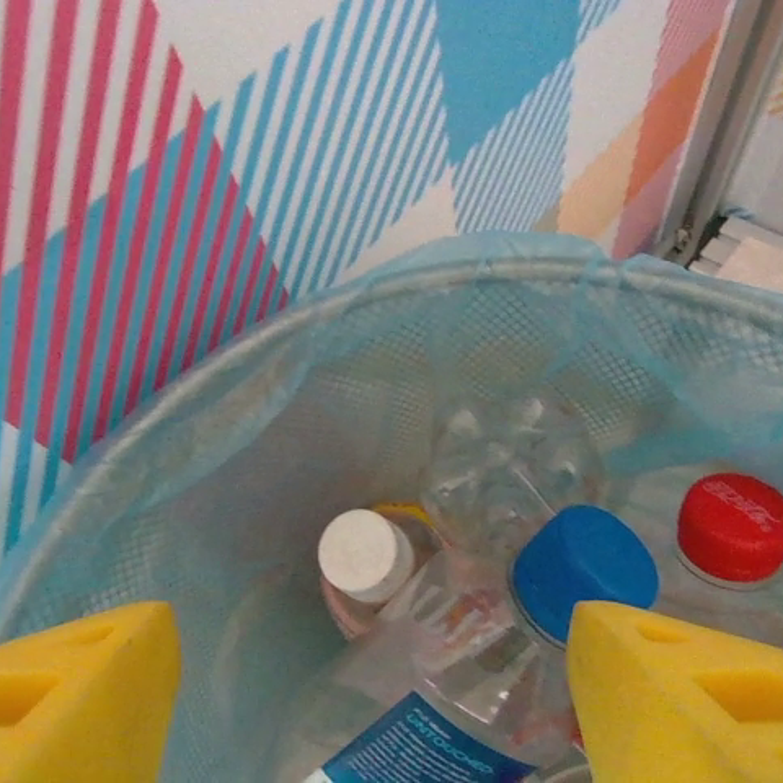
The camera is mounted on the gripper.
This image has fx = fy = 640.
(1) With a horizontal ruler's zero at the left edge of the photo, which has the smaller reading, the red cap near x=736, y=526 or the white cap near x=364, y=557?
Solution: The white cap.
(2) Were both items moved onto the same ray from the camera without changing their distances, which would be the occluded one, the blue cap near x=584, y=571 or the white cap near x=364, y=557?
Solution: The white cap.
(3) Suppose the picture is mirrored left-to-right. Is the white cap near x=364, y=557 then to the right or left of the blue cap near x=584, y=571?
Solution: Right.
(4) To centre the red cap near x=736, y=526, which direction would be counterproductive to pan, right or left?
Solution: Left.
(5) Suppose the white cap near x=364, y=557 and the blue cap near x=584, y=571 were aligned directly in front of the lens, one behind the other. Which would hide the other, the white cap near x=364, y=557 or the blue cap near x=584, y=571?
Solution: The blue cap.
